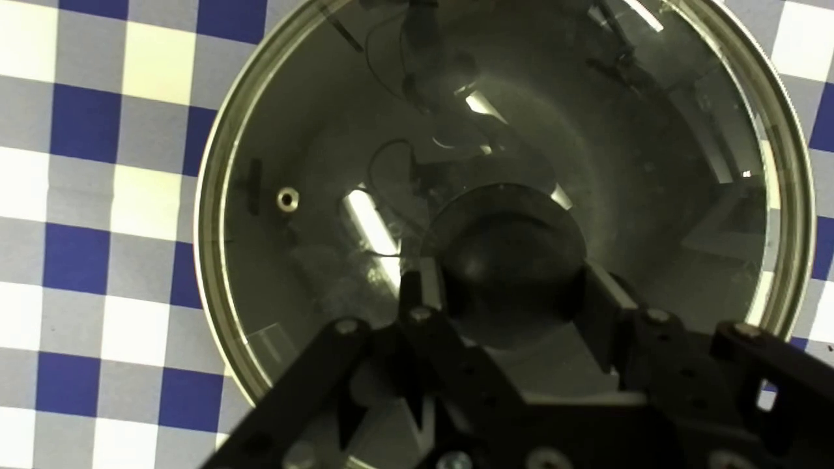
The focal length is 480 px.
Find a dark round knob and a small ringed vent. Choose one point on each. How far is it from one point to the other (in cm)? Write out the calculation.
Dark round knob: at (511, 235), depth ≈ 15.4 cm
Small ringed vent: at (287, 199), depth ≈ 21.2 cm
Gap in the image plane ≈ 9.0 cm
Depth gap = 21.2 - 15.4 = 5.8 cm
Distance = √(gap in the image plane² + depth gap²) = √(9.0² + 5.8²) = 10.7 cm
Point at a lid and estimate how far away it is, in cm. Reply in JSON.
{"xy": [364, 143], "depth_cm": 20.8}
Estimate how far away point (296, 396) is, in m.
0.094
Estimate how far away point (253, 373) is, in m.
0.216
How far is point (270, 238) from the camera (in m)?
0.214
